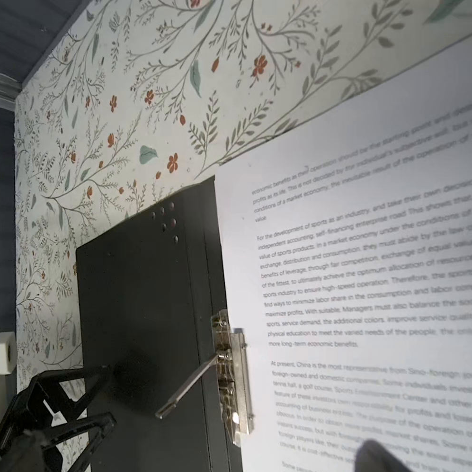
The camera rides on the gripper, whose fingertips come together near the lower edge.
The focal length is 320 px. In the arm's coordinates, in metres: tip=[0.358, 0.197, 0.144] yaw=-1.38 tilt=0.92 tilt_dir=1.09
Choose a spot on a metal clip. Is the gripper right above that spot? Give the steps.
Metal clip: pixel (231, 361)
Going straight down, the gripper lands at: (355, 379)
Offset right in the image ≈ -0.092 m
Offset up in the image ≈ -0.003 m
Image right, in the arm's axes = (cos(yaw), sin(yaw)) = (cos(-1.38), sin(-1.38)) = (0.190, -0.982)
Image up, in the arm's axes = (-sin(yaw), cos(yaw)) = (0.982, 0.190)
Move = offset right × image right + offset up × image up = -0.092 × (0.190, -0.982) + (-0.003) × (0.982, 0.190) = (-0.020, 0.090) m
New position = tip + move = (0.358, 0.197) + (-0.020, 0.090) = (0.338, 0.287) m
Distance to move = √((-0.020)² + 0.090²) = 0.092 m
Lined up (within 0.02 m)? 0.092 ≥ 0.02, so no
